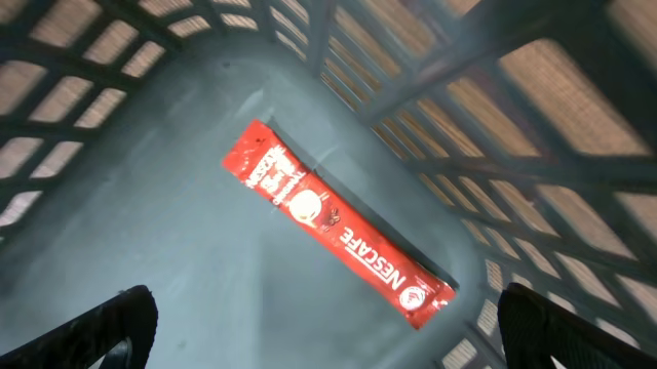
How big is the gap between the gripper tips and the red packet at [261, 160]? Roughly 11.0 cm
